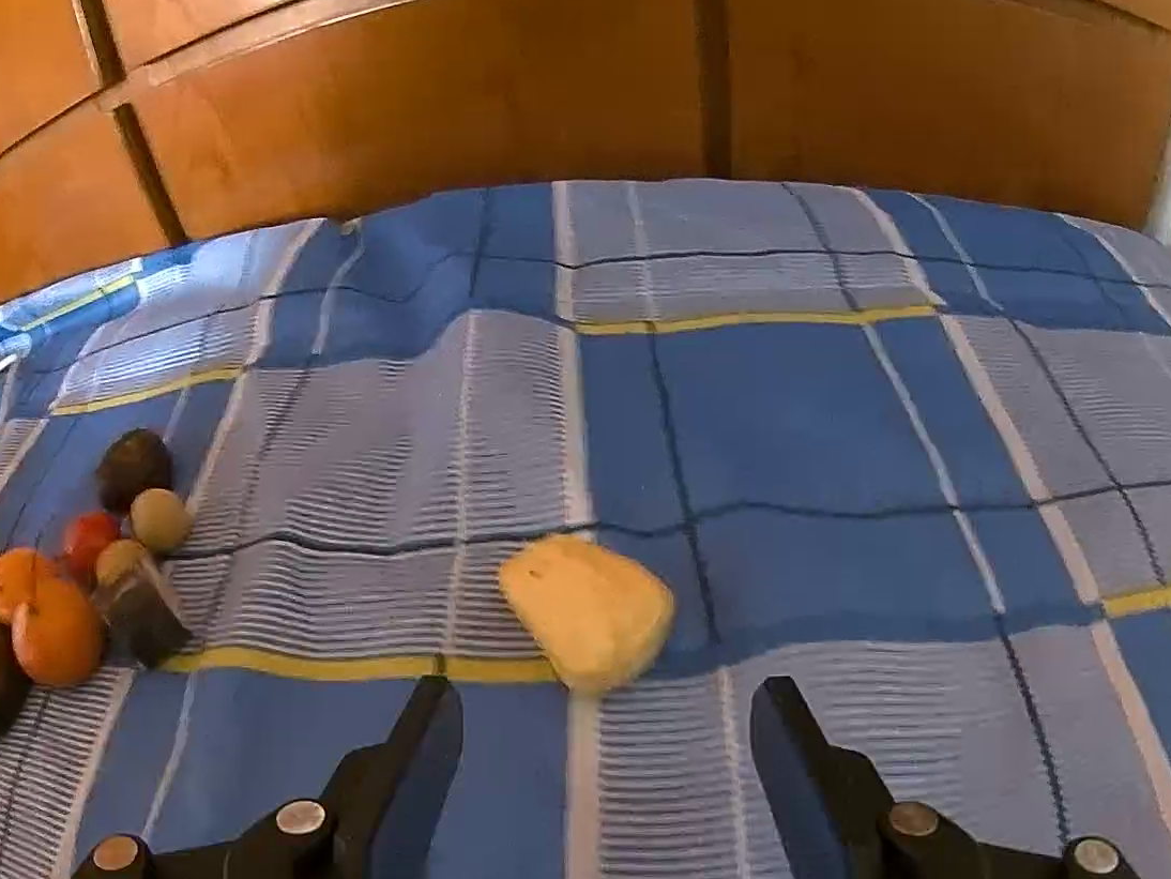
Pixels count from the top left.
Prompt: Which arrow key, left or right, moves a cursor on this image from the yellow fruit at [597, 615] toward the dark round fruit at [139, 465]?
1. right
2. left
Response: 2

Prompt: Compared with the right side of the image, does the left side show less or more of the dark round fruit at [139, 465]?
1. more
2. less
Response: 1

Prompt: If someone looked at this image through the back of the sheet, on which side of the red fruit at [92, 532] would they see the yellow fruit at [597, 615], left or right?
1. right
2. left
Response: 2

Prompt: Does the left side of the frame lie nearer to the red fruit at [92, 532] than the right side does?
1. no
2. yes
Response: 2

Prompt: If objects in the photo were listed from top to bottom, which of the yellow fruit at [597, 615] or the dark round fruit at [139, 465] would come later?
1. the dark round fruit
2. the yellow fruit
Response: 2

